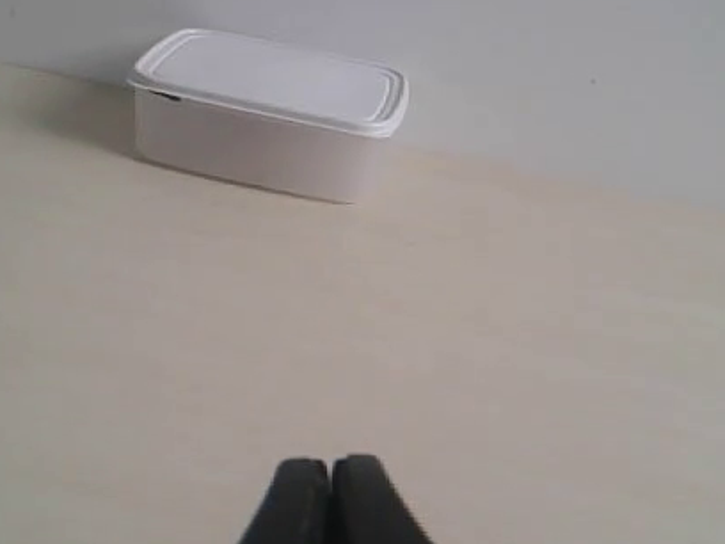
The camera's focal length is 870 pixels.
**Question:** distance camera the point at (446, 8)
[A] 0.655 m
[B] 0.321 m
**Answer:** [A] 0.655 m

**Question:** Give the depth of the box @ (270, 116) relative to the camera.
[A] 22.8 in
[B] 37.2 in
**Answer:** [A] 22.8 in

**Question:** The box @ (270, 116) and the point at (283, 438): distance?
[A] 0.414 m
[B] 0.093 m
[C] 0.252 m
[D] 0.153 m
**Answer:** [C] 0.252 m

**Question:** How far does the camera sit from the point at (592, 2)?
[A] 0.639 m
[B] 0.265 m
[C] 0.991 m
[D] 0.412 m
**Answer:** [A] 0.639 m

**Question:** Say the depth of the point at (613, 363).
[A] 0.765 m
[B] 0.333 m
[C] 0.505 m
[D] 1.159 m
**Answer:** [C] 0.505 m

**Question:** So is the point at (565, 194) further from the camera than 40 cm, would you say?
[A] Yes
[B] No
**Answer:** [A] Yes

